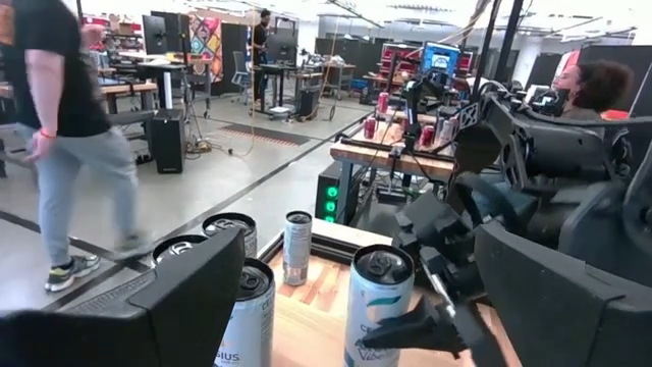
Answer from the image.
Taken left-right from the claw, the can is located 3.2 centimetres to the right.
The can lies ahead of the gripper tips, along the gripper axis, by 14.5 centimetres.
